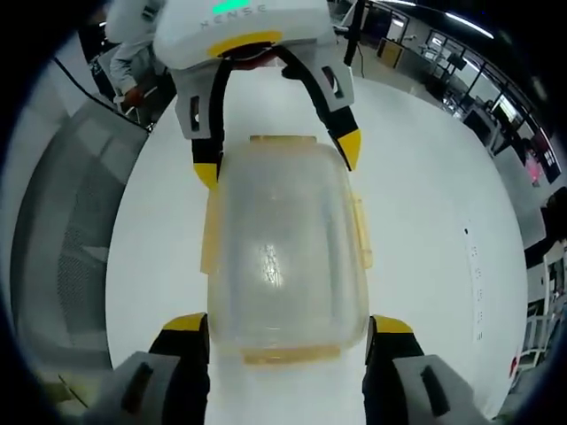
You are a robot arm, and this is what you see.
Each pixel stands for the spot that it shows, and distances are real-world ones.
1. Q: distance between the spot at pixel 208,135 and the spot at pixel 236,288? Answer in a sentence.
The direct distance between the spot at pixel 208,135 and the spot at pixel 236,288 works out to 118 mm.
2. Tell me the depth offset from the spot at pixel 329,373 to the spot at pixel 282,122. Answer in a sentence.
Along the optical axis, the spot at pixel 282,122 is offset behind the spot at pixel 329,373 by 126 mm.
3. distance camera the spot at pixel 207,104
Answer in a sentence.
Seen from the camera, the spot at pixel 207,104 lies at a depth of 99 mm.
4. What's the depth to the spot at pixel 344,94? Answer in a sentence.
The distance from the camera to the spot at pixel 344,94 is 98 mm.
5. Need depth of the spot at pixel 266,335 from the camera. Answer in a sentence.
The photo places the spot at pixel 266,335 at a depth of 122 mm.
6. How far away from the viewer does the spot at pixel 208,135 sit? Answer in a sentence.
In this image, the depth of the spot at pixel 208,135 is roughly 118 mm.
